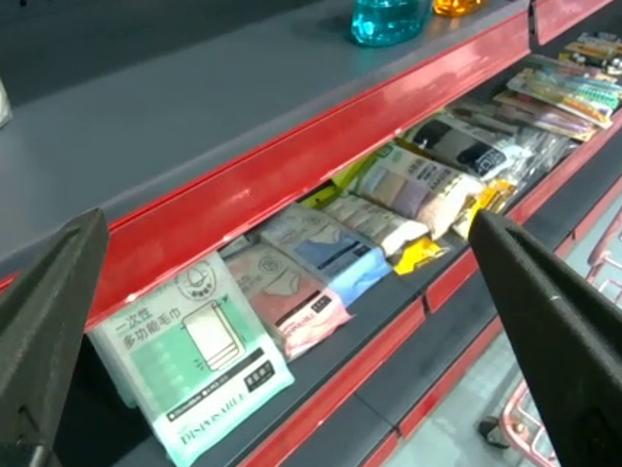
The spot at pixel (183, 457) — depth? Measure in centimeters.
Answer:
roughly 52.5 centimeters
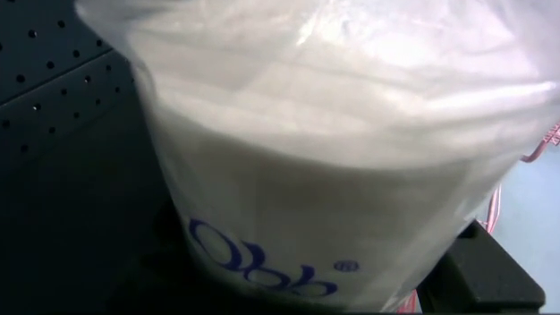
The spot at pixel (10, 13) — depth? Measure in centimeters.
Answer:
roughly 22.1 centimeters
